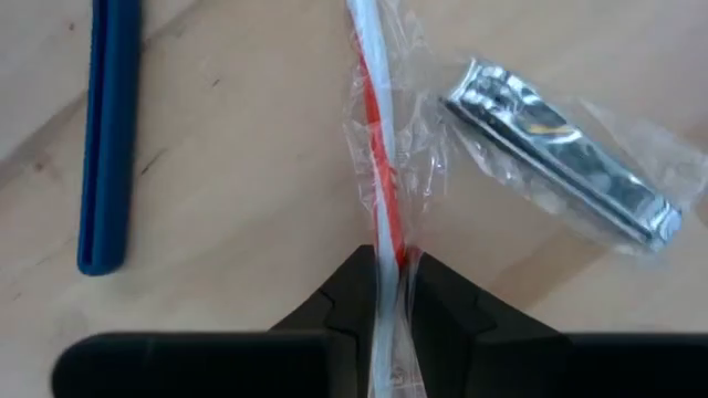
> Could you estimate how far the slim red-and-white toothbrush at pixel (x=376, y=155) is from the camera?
~4.2in.
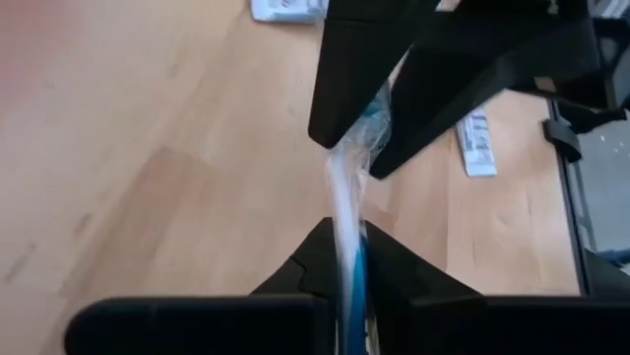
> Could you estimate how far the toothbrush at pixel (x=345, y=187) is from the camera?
~3.6in.
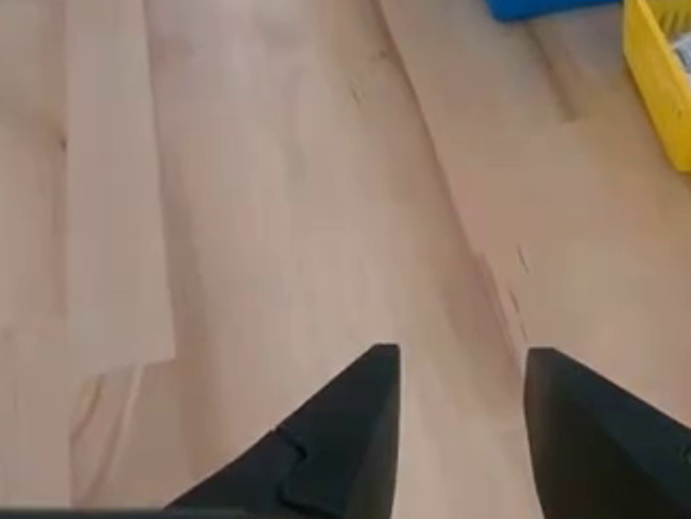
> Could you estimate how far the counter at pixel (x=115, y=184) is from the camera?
~14.2in.
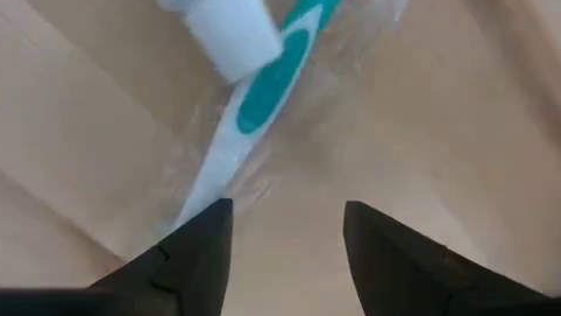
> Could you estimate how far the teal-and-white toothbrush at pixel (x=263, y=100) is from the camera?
~4.0in.
